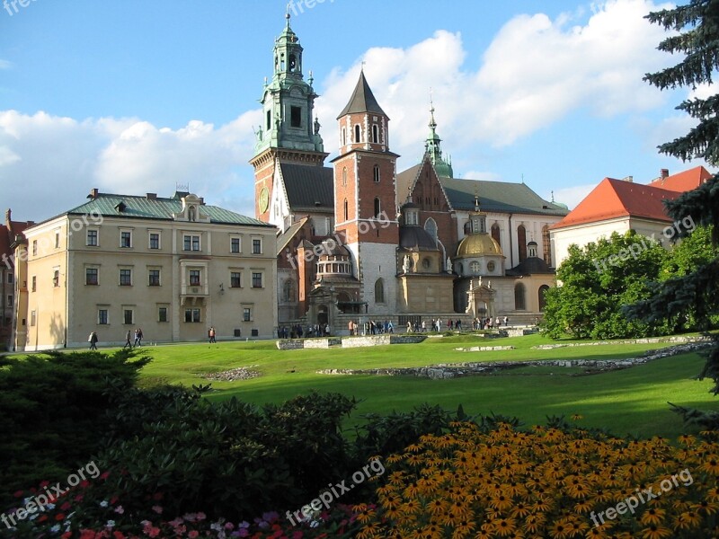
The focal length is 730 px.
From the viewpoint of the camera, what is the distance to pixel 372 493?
8.58 metres

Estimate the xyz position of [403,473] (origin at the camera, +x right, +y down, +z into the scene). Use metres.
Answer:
(0.52, 2.38, 8.51)

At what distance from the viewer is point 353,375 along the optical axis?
22844mm

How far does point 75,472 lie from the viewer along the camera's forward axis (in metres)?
9.60

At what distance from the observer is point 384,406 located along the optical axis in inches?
564

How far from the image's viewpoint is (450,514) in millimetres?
6277

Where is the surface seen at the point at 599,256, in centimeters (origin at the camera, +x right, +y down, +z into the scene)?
(1298, -70, 3953)

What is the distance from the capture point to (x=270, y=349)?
41281 mm

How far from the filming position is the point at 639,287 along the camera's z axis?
37.6 meters

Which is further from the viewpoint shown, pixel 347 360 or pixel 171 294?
pixel 171 294

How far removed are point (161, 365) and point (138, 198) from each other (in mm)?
27473

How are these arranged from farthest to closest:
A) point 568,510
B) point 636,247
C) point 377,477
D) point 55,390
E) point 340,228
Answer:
point 340,228
point 636,247
point 55,390
point 377,477
point 568,510

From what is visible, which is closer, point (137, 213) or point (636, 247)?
point (636, 247)

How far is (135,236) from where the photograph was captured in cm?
5381

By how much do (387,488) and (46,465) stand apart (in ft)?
16.2

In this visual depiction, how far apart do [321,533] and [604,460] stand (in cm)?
297

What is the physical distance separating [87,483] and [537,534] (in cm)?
526

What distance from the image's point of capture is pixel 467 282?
79000mm

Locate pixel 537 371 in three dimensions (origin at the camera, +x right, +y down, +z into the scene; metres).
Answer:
(5.08, 2.90, 20.83)

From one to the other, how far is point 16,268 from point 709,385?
60946 mm

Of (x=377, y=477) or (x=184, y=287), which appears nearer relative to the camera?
(x=377, y=477)

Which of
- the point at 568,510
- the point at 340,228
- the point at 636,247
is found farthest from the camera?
the point at 340,228

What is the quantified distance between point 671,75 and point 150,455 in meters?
8.11
